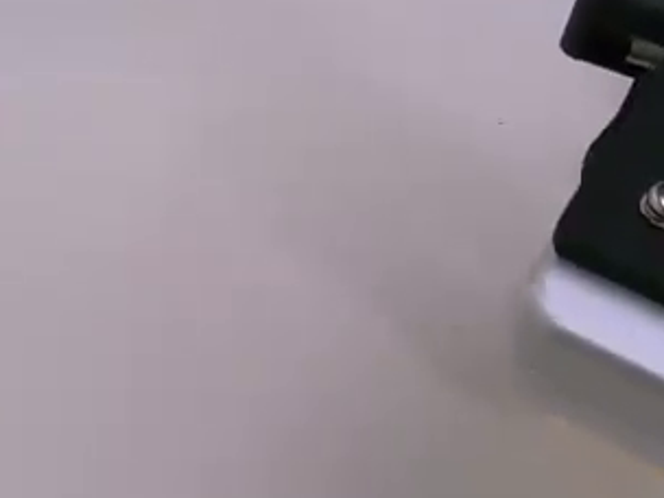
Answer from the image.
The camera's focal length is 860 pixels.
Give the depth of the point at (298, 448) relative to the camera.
Around 255 millimetres.

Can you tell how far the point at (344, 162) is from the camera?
Roughly 324 millimetres.

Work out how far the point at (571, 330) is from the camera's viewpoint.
116 millimetres or so.

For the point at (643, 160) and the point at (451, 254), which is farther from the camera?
My answer is the point at (451, 254).

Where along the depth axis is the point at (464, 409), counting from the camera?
It's 267 millimetres away.

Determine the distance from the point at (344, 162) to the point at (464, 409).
Roughly 106 millimetres.

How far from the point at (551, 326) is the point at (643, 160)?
It comes to 27 millimetres.

